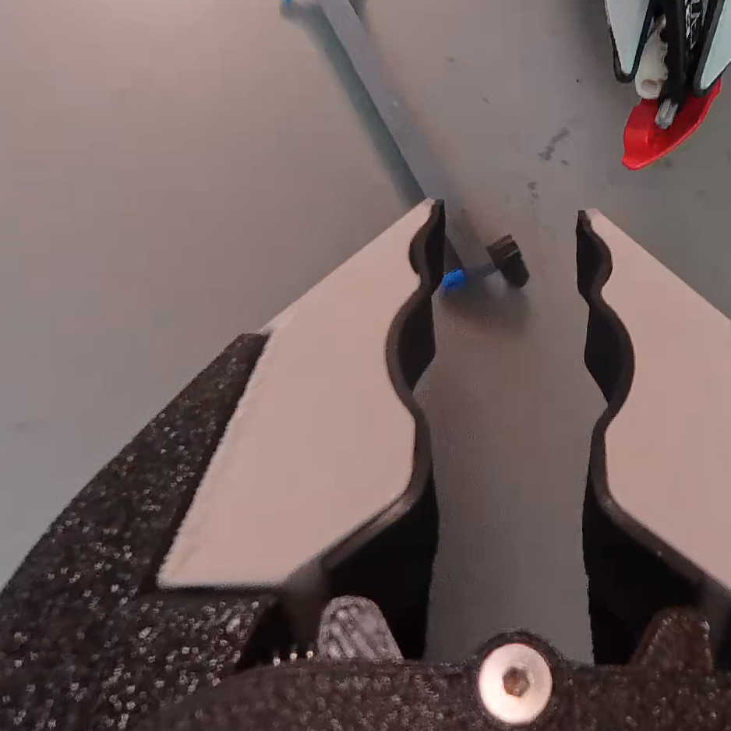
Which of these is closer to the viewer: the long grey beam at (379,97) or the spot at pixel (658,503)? the spot at pixel (658,503)
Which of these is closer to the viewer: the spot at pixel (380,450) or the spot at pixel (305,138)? the spot at pixel (380,450)
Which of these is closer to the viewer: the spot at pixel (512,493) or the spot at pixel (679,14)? the spot at pixel (679,14)
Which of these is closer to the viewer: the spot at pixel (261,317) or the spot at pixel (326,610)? the spot at pixel (326,610)
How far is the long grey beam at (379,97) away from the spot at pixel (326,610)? ~14.2 cm
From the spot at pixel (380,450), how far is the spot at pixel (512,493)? ~10.2 cm
